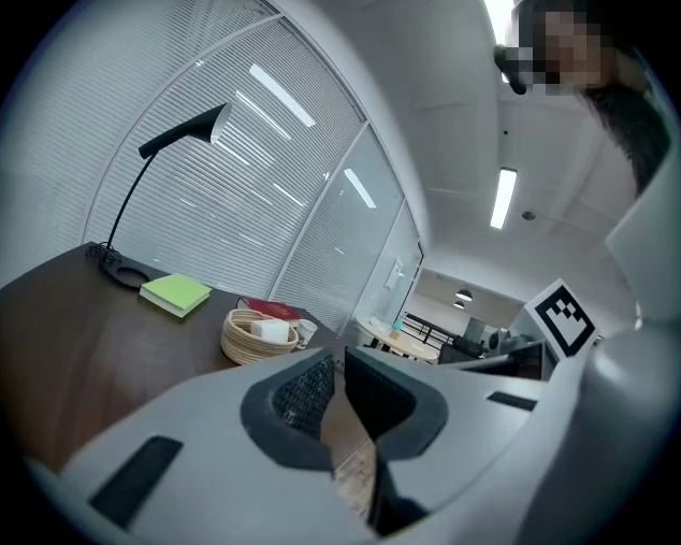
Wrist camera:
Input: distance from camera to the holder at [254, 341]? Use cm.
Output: 32 centimeters
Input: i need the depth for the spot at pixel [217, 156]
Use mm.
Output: 543 millimeters
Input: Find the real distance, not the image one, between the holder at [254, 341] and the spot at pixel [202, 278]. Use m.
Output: 0.62 meters
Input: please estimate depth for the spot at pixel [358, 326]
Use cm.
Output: 207 centimeters
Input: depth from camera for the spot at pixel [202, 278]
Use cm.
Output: 67 centimeters
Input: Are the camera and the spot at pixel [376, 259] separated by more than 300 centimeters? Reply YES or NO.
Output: NO
